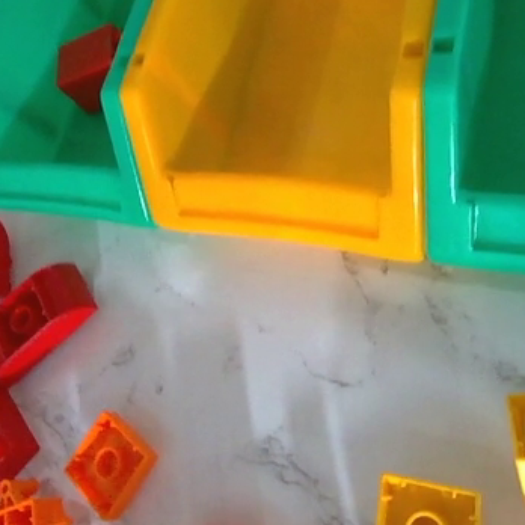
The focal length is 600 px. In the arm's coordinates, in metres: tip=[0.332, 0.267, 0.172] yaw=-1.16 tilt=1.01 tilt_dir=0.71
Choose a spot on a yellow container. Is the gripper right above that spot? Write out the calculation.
Yellow container: pixel (270, 92)
Spot straight below the gripper: (418, 463)
Gap right in the picture ≈ -0.047 m
Gap up in the picture ≈ 0.175 m
Picture right, in the arm's axes = (cos(yaw), sin(yaw)) = (cos(-1.16), sin(-1.16)) = (0.399, -0.917)
Picture up, in the arm's axes = (-sin(yaw), cos(yaw)) = (0.917, 0.399)
Move = gap right × picture right + gap up × picture up = -0.047 × (0.399, -0.917) + 0.175 × (0.917, 0.399) = (0.142, 0.113) m
New position = tip + move = (0.332, 0.267) + (0.142, 0.113) = (0.474, 0.380) m
Length of the move = √(0.142² + 0.113²) = 0.181 m
Lined up (within 0.02 m)? 0.181 ≥ 0.02, so no
